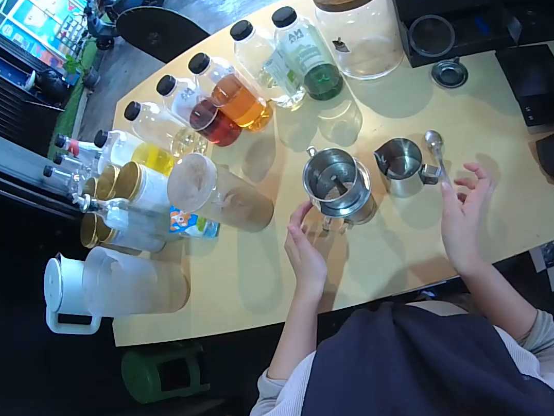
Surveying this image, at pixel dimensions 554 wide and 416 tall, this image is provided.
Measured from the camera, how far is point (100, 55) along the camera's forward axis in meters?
4.258

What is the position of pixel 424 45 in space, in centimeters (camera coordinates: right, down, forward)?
(28.7, -34.4, 54.2)

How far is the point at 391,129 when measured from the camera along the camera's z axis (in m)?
0.555

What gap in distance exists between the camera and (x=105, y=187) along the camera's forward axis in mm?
672

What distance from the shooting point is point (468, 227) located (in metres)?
0.360

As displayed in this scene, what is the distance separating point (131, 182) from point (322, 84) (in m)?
0.444

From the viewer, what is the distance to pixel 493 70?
47.0cm

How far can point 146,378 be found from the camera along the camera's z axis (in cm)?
128.0

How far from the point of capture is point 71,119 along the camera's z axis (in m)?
4.053

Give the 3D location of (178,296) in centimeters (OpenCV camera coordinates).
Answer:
(-23.1, 19.5, 68.1)

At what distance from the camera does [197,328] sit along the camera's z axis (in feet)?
2.159

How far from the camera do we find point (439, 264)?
45.0 cm

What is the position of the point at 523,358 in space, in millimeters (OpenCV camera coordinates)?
(210, 138, 193)

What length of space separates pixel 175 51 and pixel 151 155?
535mm
